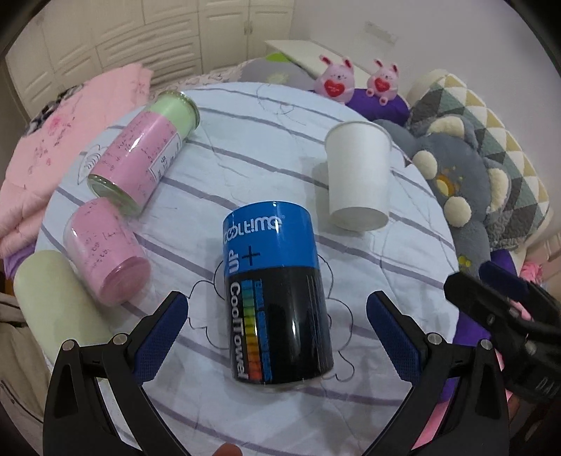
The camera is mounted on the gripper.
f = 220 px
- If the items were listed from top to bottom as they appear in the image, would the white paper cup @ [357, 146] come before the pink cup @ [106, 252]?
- yes
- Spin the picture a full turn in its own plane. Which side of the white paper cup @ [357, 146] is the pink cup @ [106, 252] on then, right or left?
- left
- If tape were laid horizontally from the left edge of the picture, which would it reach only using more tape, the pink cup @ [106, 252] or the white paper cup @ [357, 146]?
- the white paper cup
